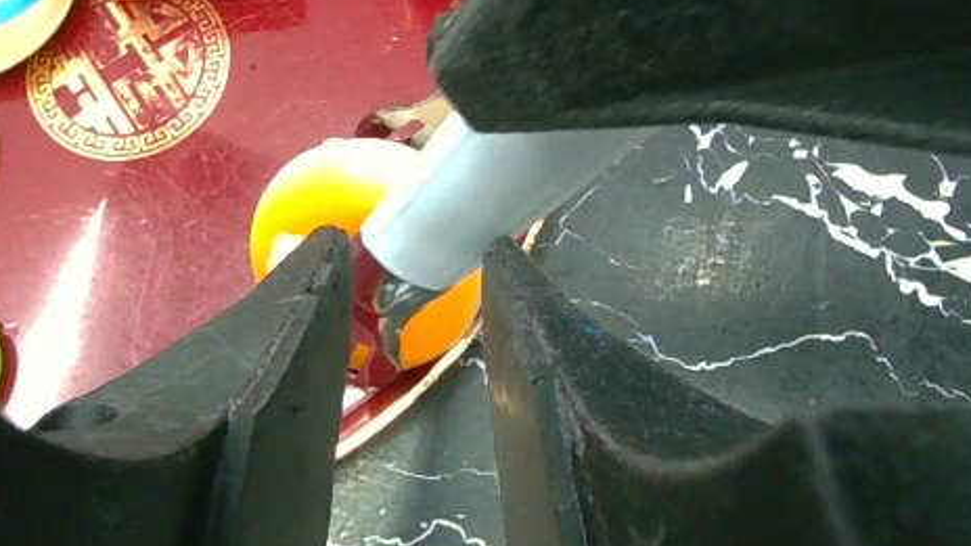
Which sideways direction should the gripper take to line up with the red plate at <88, 247>?
left
Would the fingertips end up short of the red plate at <88, 247> if the gripper moved forward exactly 0.1 m? Write 1 for yes and 0 for no.
0
